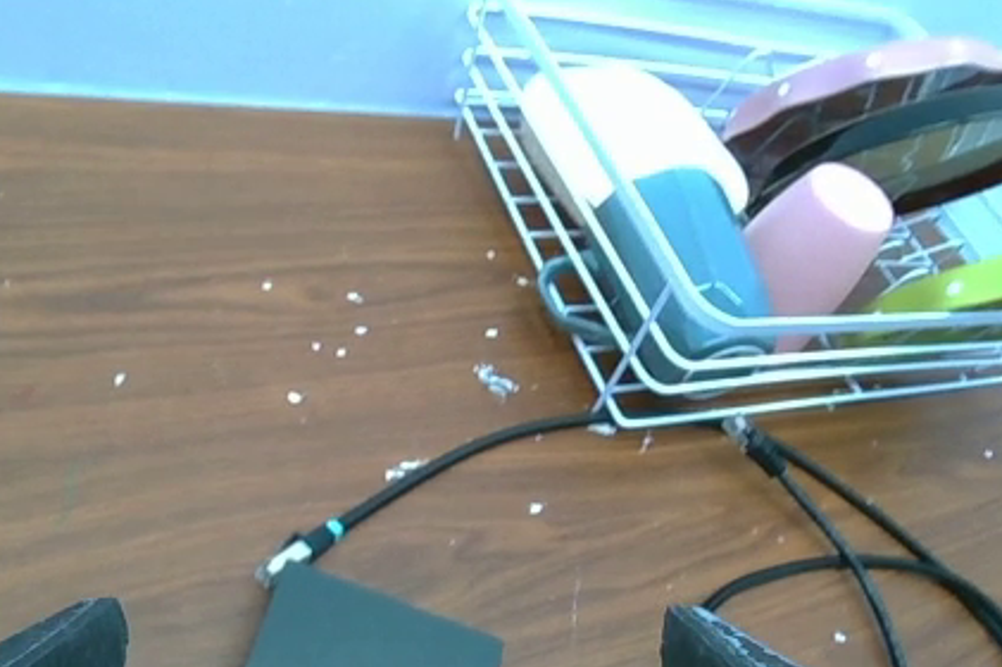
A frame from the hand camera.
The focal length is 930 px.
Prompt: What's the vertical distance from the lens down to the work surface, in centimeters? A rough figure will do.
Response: 36 cm

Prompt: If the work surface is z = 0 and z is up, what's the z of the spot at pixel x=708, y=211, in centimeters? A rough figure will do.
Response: 10 cm

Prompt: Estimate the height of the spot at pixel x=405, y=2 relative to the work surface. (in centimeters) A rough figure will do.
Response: 8 cm

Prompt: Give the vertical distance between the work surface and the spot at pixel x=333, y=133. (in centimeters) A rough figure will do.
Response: 0 cm

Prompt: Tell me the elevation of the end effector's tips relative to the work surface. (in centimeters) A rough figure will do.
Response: 23 cm

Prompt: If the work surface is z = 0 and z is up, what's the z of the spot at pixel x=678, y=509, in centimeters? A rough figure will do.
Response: 0 cm

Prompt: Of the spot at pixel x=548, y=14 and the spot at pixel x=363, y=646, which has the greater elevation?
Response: the spot at pixel x=548, y=14

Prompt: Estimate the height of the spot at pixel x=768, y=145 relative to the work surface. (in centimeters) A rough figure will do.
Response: 8 cm

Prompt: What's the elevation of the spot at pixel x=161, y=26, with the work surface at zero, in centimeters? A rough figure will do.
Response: 5 cm

